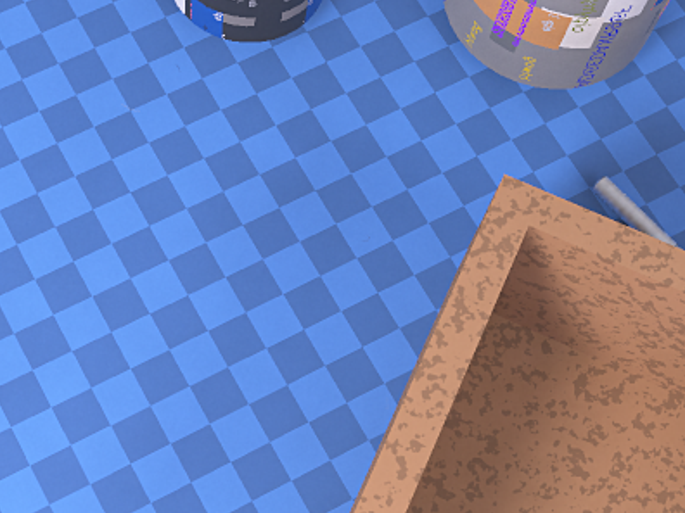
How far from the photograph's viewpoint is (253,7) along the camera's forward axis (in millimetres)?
509

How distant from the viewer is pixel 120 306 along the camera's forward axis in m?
0.490

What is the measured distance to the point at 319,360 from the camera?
49.1 cm

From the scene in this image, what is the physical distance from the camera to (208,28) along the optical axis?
1.732 feet

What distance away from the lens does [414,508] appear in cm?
47.1

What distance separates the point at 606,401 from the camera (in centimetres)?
49.3

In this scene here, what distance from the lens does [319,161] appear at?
521 millimetres

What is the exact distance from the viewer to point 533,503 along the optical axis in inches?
18.74

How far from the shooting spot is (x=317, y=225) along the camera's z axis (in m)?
0.511
